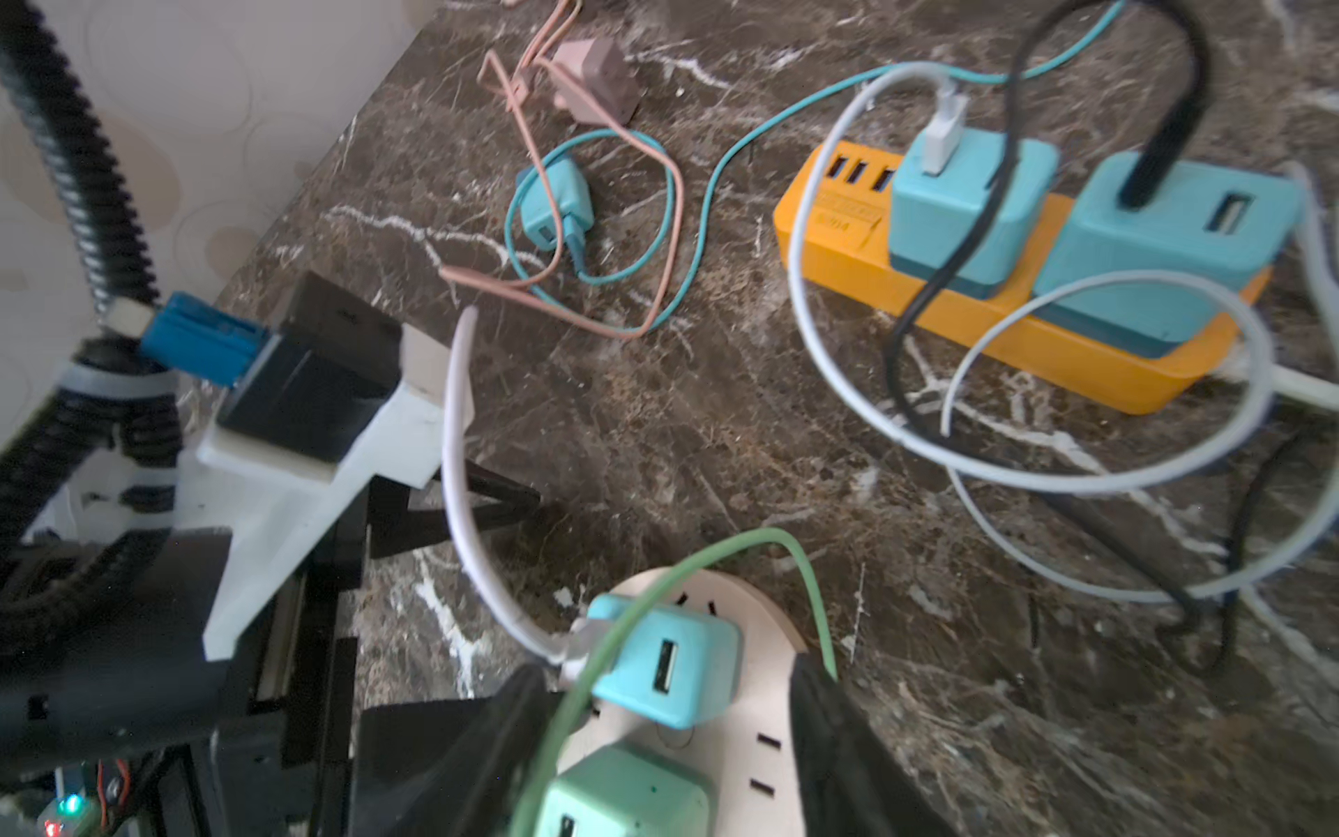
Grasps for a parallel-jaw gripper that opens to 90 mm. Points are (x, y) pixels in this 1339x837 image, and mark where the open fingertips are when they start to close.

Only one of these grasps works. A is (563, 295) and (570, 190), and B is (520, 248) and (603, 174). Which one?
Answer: B

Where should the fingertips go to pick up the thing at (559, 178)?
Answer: [[529, 246], [603, 189]]

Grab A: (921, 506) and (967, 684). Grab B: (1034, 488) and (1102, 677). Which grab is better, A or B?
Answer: B

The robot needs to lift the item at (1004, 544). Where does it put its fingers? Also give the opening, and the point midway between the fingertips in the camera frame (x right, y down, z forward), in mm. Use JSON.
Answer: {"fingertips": [[1045, 619], [1071, 541]], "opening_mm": 27, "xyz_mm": [132, 53, 158]}

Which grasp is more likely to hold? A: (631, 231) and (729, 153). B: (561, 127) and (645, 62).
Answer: B

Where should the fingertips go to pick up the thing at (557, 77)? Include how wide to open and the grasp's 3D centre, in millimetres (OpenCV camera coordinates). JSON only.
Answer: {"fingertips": [[544, 116], [650, 75]], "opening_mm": 80, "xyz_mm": [-50, -197, 310]}

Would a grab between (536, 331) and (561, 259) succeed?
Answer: No

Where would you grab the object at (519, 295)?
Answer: [[481, 327], [509, 255]]

